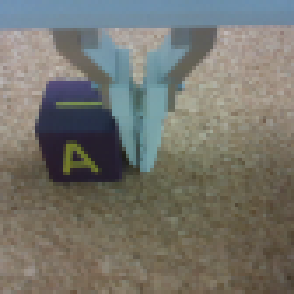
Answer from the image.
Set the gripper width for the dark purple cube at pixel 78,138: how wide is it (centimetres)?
Around 3.3 centimetres across.
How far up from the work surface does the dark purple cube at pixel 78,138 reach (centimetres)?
It's 3.7 centimetres tall.
